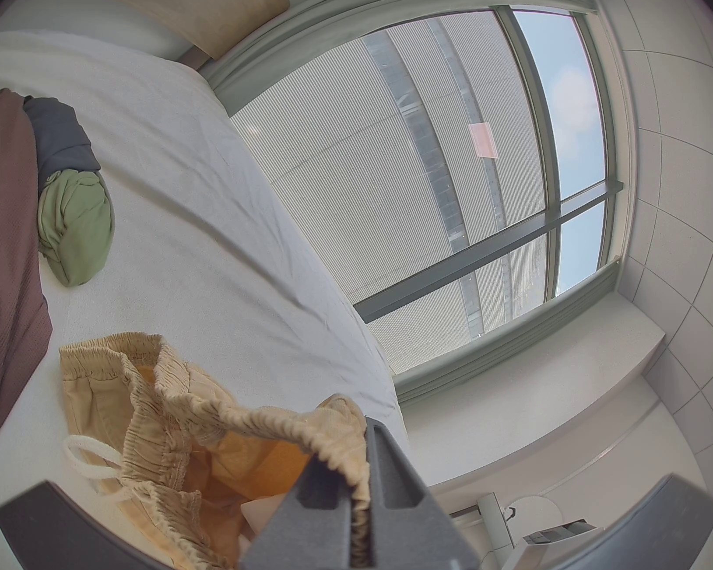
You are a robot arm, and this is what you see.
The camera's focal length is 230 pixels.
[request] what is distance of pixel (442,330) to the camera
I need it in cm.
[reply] 167 cm
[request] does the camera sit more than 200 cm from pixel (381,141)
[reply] No
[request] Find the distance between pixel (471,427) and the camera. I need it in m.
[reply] 1.55 m
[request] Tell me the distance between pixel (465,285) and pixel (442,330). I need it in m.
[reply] 0.40 m
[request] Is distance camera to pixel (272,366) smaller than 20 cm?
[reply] No
